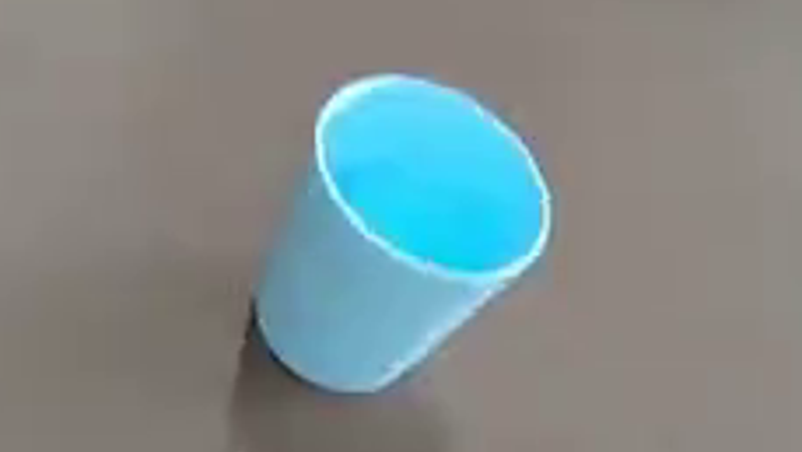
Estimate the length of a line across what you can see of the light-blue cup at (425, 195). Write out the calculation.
Actual span ≈ 10.0 cm
Edge pixels: (358, 389), (462, 91)
Span in pixels = √((462 − 358)² + (389 − 91)²) = 316 px
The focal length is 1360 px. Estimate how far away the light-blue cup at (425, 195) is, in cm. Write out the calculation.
Distance = focal length × actual span ÷ span in pixels = 1360 × 10.0 ÷ 316 = 43.0 cm
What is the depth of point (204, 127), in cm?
50.7
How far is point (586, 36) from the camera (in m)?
0.639
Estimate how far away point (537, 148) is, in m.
0.575
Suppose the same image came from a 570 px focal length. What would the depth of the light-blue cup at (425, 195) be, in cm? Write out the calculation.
Distance = focal length × actual span ÷ span in pixels = 570 × 10.0 ÷ 316 = 18.0 cm
